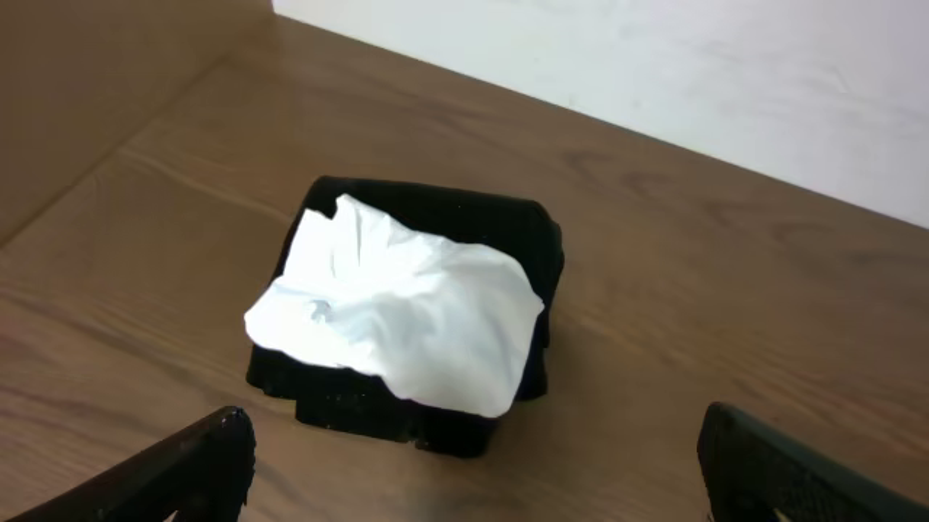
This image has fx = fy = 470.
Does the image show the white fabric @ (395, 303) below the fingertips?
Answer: No.
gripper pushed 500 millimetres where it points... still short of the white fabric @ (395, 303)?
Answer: No.
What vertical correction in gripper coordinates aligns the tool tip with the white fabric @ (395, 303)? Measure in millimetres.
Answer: Shift 141 millimetres down.
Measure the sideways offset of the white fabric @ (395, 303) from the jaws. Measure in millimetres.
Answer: Best guess: 63 millimetres to the left.
